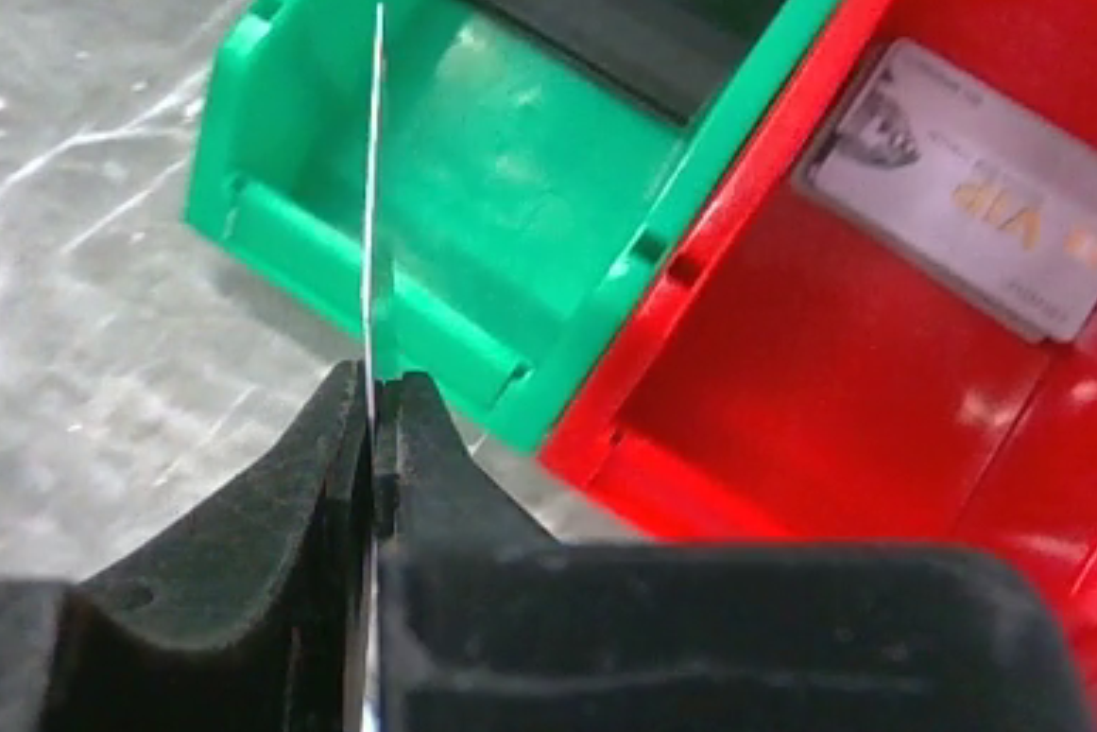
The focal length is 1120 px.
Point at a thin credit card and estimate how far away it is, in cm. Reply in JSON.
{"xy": [1024, 219], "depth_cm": 32.4}
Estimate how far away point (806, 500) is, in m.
0.321
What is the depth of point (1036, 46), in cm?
30.0
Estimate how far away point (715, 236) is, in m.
0.259
